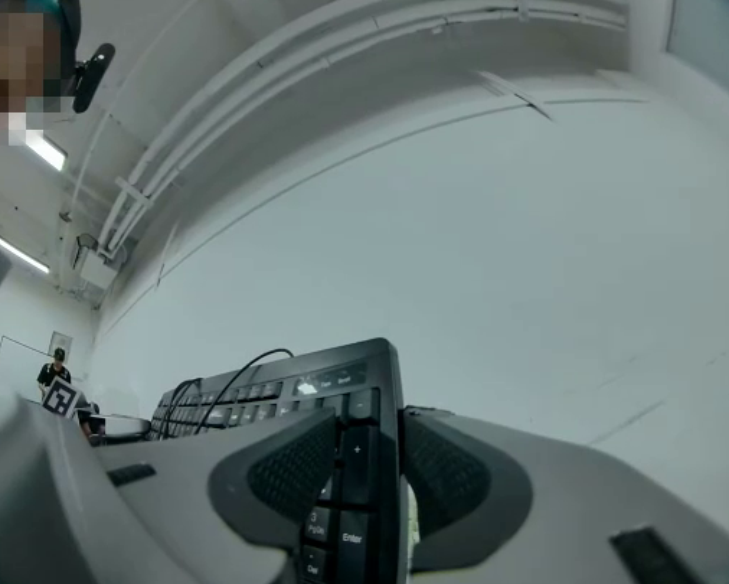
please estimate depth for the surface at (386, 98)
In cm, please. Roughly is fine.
I'd say 118 cm.
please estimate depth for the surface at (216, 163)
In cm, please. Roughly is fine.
I'd say 155 cm.
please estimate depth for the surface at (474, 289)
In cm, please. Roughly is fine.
I'd say 46 cm.
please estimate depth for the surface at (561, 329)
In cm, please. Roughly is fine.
I'd say 35 cm.
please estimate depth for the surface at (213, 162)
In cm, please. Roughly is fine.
I'd say 153 cm.
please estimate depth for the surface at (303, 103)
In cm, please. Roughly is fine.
I'd say 131 cm.
